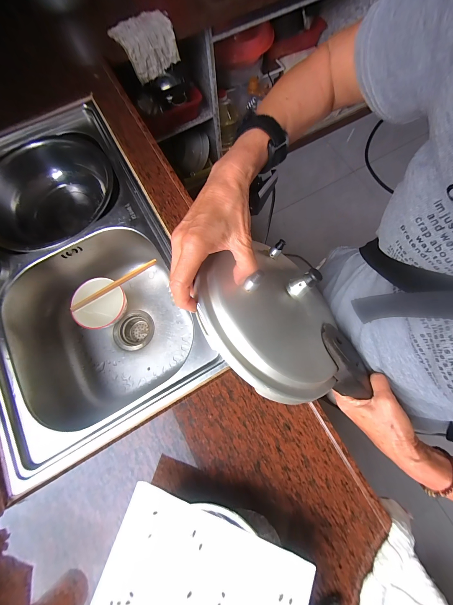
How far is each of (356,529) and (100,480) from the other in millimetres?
397

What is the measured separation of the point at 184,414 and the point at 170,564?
169mm

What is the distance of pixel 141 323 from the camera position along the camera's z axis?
733 millimetres

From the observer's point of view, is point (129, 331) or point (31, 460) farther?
point (129, 331)

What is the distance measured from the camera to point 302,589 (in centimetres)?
31.6

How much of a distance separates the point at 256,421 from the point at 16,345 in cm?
49.4

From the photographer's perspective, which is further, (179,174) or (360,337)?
(179,174)

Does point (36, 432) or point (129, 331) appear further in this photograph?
point (129, 331)

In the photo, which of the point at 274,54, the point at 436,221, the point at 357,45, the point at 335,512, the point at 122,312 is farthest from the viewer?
the point at 274,54

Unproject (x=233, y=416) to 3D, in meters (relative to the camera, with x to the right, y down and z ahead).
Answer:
(0.013, 0.187, 0.420)

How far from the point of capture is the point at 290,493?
1.284 ft

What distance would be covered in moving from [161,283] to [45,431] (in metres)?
0.40

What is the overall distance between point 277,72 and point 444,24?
5.265 ft

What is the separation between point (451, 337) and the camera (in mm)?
198

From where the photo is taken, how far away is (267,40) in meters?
1.08

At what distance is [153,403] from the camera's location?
44.2cm

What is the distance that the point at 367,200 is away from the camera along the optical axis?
1.53 m

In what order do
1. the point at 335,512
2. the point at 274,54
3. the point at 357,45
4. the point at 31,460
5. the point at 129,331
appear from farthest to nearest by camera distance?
the point at 274,54 → the point at 129,331 → the point at 31,460 → the point at 335,512 → the point at 357,45

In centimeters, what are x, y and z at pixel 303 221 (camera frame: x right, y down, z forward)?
(51.1, -54.8, 155.6)

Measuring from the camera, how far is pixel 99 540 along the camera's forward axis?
39.2 centimetres

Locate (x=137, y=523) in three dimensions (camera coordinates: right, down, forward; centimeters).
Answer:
(-11.7, 28.9, 34.8)

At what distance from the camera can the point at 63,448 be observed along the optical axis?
442mm

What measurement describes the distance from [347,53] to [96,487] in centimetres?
64.8
